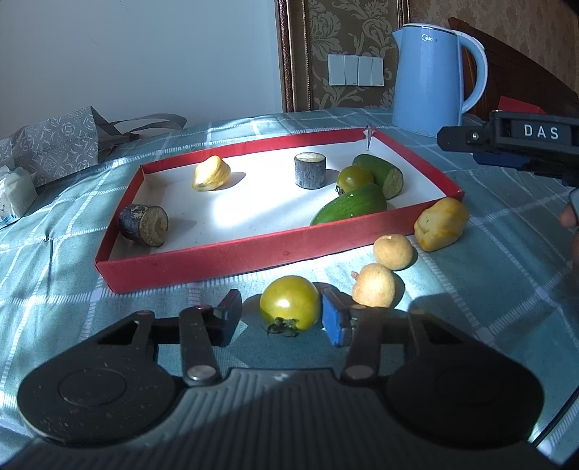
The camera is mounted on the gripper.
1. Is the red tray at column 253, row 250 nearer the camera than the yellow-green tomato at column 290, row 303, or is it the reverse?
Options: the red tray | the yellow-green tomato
the yellow-green tomato
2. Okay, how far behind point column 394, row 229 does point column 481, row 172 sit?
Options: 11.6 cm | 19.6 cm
11.6 cm
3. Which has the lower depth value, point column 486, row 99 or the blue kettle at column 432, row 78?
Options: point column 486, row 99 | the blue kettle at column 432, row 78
the blue kettle at column 432, row 78
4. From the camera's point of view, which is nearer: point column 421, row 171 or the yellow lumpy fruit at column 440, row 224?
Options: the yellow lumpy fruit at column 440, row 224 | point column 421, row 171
the yellow lumpy fruit at column 440, row 224
